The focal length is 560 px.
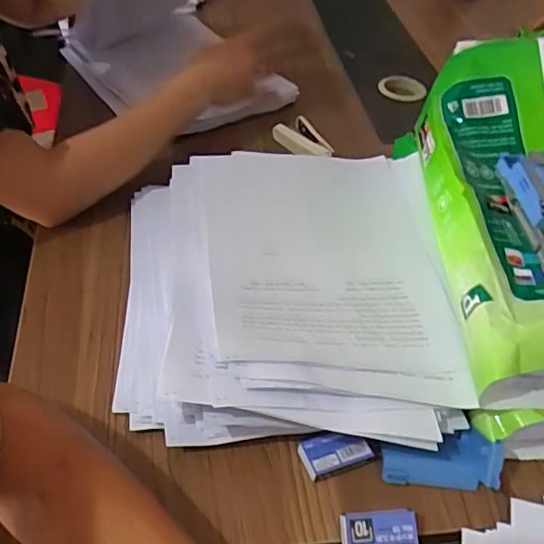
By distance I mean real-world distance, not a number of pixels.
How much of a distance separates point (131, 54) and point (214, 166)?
395 mm

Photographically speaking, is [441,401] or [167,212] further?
[167,212]

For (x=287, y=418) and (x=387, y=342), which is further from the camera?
(x=387, y=342)

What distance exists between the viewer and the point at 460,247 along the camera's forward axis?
483 millimetres

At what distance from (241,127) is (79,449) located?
0.536 meters

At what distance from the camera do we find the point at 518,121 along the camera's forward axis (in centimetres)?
57.6

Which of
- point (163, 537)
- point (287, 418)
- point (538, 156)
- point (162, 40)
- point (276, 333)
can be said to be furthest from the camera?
point (162, 40)

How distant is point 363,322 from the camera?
19.17 inches

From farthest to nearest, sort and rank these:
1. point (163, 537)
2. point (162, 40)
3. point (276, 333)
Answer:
point (162, 40) > point (276, 333) > point (163, 537)

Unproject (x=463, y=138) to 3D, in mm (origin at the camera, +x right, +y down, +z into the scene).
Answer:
(181, -126, 564)

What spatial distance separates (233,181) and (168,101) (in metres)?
0.152

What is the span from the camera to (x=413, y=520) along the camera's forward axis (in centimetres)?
39.5

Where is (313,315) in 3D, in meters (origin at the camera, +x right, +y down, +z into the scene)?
(0.035, 0.038, 0.482)

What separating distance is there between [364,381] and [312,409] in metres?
0.051

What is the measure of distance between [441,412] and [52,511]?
0.290 m

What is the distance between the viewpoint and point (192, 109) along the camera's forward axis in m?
0.719

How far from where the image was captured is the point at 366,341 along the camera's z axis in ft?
1.540

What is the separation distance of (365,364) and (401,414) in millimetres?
48

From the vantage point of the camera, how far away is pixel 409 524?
0.393m

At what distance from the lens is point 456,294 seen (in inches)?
18.08

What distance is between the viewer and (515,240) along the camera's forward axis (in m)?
0.483

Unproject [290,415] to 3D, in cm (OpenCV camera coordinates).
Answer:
(1.3, 10.4, 40.3)

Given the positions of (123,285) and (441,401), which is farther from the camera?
(123,285)
